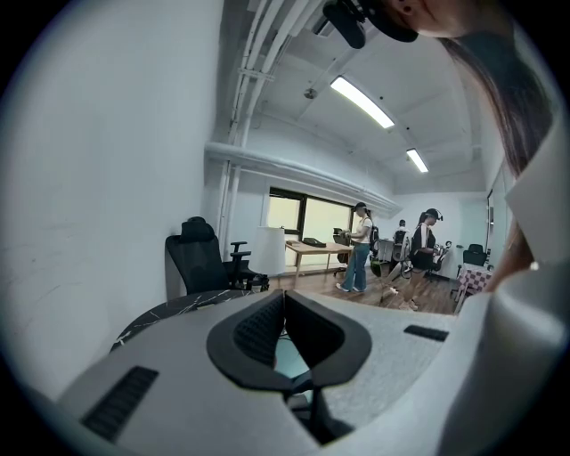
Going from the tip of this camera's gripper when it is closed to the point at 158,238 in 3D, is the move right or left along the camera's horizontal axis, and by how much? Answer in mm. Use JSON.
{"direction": "left", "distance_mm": 858}

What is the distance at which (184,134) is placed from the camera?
2.685 ft

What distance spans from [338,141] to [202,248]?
352.7cm

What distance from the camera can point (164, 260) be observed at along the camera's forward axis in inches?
31.05

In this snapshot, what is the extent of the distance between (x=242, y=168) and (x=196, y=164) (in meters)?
0.89

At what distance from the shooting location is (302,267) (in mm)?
3050

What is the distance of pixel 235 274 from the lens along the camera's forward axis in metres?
1.47

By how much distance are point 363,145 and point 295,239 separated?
2970mm

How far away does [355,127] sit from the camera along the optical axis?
230.4 centimetres

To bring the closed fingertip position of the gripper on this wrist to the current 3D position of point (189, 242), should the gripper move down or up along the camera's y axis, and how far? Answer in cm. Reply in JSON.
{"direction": "down", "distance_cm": 8.2}

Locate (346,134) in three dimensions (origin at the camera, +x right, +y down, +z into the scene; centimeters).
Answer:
(142.2, -215.2, 257.9)

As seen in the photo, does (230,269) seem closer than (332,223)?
Yes

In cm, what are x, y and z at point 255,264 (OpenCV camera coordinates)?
(-11.3, 14.3, 50.1)

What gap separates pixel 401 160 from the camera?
2.94m

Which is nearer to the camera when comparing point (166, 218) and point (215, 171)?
point (166, 218)

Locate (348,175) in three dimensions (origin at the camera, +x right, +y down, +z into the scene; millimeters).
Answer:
(1578, -1280, 2995)

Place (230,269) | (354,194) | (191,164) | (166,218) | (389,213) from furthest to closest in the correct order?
1. (389,213)
2. (354,194)
3. (230,269)
4. (191,164)
5. (166,218)

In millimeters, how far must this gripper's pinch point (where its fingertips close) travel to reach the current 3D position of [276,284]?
2595

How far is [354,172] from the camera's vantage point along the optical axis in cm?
308.6

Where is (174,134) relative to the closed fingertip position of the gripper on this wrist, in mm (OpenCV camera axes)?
(-762, -691, 542)

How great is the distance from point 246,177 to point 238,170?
264 millimetres

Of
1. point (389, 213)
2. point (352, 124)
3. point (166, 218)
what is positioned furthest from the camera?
point (389, 213)

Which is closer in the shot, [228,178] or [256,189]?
[228,178]

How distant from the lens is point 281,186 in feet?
8.53

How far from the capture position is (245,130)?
168.3cm

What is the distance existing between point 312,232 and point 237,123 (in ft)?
8.88

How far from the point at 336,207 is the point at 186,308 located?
3629 mm
